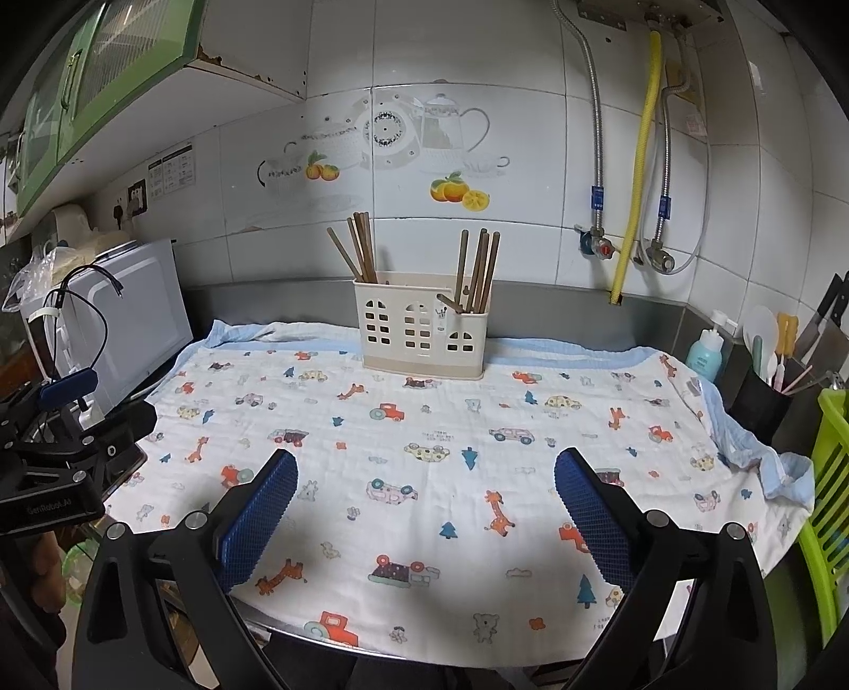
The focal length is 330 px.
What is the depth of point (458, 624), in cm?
19.2
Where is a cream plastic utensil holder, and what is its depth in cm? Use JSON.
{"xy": [411, 334], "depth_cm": 47.1}
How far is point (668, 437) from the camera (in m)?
0.353
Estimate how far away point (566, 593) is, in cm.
20.5
